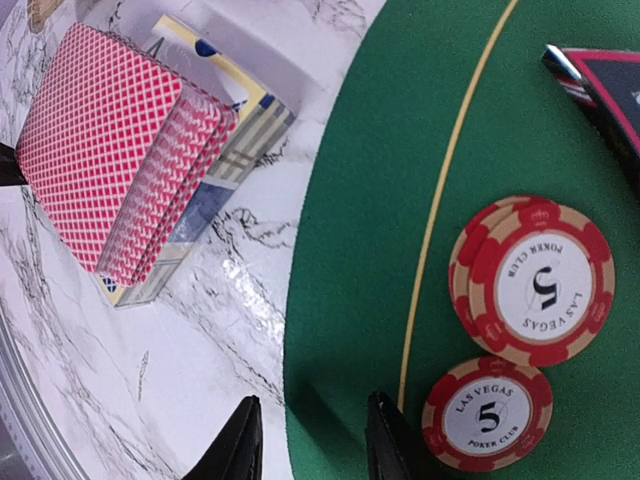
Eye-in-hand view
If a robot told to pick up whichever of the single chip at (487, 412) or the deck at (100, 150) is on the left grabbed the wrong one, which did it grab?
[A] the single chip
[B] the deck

[A] the single chip

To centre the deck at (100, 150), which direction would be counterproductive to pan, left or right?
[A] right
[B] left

[A] right

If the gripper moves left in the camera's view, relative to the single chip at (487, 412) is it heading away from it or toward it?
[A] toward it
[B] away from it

[B] away from it

